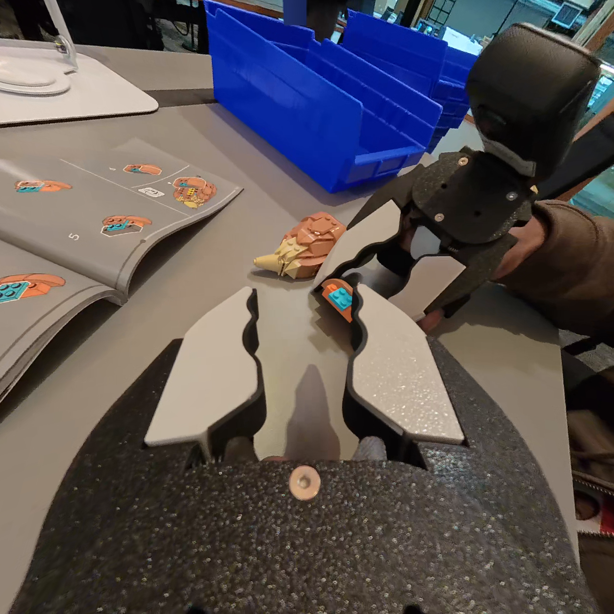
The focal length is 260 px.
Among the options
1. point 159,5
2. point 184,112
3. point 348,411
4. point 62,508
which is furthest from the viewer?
point 159,5

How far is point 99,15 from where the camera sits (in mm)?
1296

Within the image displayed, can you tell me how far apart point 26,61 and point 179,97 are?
159 mm

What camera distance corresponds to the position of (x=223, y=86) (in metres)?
0.378

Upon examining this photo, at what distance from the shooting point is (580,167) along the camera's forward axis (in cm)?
73.0

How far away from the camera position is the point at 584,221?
0.220 metres

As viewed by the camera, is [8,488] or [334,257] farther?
[334,257]

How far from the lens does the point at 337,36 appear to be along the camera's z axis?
2.514 m

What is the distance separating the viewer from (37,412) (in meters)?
0.126

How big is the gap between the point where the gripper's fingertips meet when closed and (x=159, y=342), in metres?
0.100

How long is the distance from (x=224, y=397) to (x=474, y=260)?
0.177 meters

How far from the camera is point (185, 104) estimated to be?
1.213 feet

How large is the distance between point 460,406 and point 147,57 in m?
0.645

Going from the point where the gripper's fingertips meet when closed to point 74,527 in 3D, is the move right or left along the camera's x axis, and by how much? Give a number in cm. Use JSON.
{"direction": "left", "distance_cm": 4.2}

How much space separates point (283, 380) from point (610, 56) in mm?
7231

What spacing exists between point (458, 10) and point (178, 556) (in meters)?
7.304

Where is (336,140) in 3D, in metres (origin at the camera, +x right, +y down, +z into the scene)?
(0.033, -0.188, 0.292)

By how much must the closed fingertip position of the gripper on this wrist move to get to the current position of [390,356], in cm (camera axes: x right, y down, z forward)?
(2.8, 2.6, -6.0)

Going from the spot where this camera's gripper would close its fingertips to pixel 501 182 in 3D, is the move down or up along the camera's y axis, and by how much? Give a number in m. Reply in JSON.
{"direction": "up", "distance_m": 0.072}

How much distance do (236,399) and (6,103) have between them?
390 millimetres

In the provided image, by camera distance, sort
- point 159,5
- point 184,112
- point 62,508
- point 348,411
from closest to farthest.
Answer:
point 62,508, point 348,411, point 184,112, point 159,5

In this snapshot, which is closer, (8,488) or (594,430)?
(8,488)

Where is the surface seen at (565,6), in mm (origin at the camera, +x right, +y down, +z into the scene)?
(4068, -4738, 4058)

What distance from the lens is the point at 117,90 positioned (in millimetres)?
325

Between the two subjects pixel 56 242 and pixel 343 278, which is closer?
pixel 56 242

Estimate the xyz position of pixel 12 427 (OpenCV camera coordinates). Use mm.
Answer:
(-138, 56, 121)

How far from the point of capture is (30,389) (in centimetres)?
13.1
